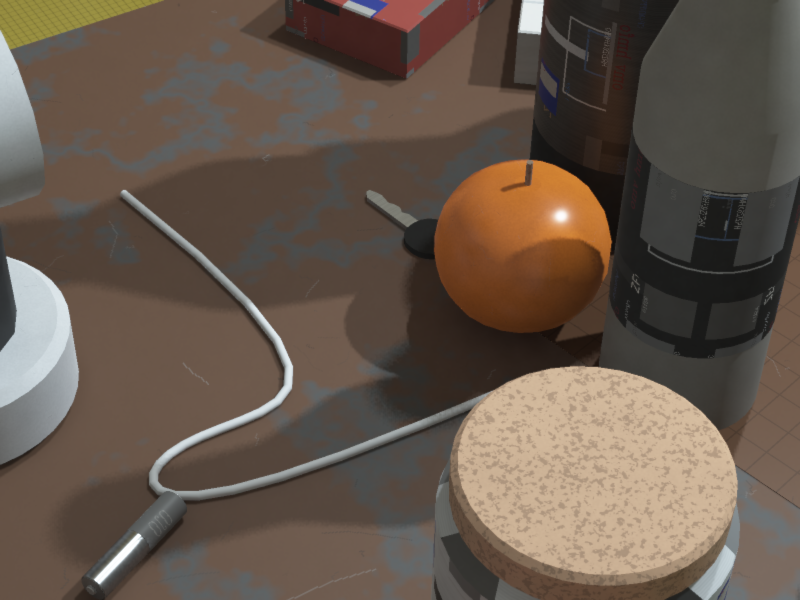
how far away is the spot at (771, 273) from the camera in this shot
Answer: Roughly 56.3cm from the viewpoint.
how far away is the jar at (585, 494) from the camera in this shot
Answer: Roughly 45.5cm from the viewpoint.
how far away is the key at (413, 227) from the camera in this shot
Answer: Roughly 68.6cm from the viewpoint.
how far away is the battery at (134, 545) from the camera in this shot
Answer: Roughly 55.7cm from the viewpoint.
